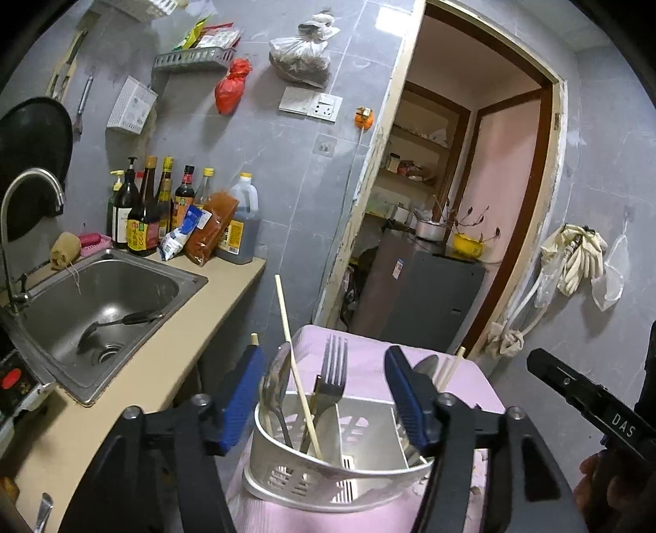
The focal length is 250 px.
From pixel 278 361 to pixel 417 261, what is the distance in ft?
3.615

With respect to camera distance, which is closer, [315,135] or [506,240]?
[315,135]

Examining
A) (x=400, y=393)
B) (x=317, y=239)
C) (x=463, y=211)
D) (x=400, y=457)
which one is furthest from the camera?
(x=463, y=211)

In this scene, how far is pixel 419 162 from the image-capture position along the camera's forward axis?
183.9 cm

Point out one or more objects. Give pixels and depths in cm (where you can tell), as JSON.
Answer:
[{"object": "pink cloth", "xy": [369, 357], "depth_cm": 46.5}, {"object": "white perforated utensil holder", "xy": [328, 472], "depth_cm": 14.3}, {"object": "chopstick", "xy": [293, 363]}, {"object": "fork", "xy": [333, 369], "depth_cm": 20.6}, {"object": "steel sink", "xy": [103, 295]}, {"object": "fridge", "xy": [431, 295], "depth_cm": 121.6}]

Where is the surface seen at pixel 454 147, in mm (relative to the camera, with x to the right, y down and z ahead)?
(1072, -1127, 1639)

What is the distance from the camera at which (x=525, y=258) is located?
764 millimetres

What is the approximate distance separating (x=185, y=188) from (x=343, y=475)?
31.07 inches

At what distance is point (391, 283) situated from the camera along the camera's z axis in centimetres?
130.9

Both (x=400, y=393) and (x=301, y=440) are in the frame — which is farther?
(x=301, y=440)

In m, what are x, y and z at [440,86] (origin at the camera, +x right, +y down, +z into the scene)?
(0.957, -1.631, 1.419)

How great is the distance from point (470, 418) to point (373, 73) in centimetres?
84.3

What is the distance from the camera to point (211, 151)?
64.7cm

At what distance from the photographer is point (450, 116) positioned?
1595mm

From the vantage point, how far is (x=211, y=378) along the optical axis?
0.980 meters

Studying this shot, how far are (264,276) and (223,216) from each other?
0.837ft

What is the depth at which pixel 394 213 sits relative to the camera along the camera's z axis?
6.199ft

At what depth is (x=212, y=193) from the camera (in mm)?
699
